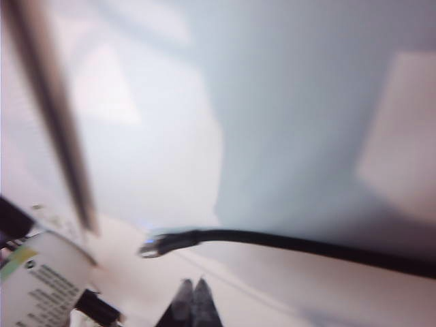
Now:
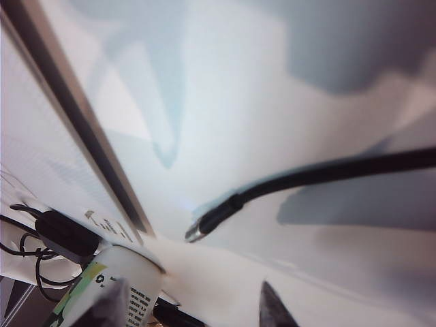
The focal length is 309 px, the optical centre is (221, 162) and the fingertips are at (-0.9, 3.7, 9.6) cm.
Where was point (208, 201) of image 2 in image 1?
[169, 227]
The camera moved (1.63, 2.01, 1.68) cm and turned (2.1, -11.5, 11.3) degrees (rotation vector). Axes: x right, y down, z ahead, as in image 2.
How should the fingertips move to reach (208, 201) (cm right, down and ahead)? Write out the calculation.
Same point in image 1: (169, 227)
Lens distortion: small
With the camera's turn undone = (169, 227) rotated by (-2.1, 11.5, -11.3) degrees = (246, 241)
Shift in y = 241 - 201 = 40 px
Pixels from centre = 241 - 162 = 79 px
Depth = (focal length · move down - pixels from centre · move ahead) / shift = (309 · 2.01 - 79 · 1.68) / 40 = (621.09 - 132.72) / 40 = 488.37 / 40 = 12.2 cm
Right of the camera = (x - centre x) · depth / focal length = (208 - 221) · 12.2 / 309 = -0.5 cm
Down from the camera = (y - centre y) · depth / focal length = (201 - 162) · 12.2 / 309 = 1.5 cm
From the fingertips = (right, down, depth) - fingertips = (-0.5, 1.5, 12.2) - (-0.9, 3.7, 9.6) = (0.4, -2.2, 2.6) cm
Between the fingers? no
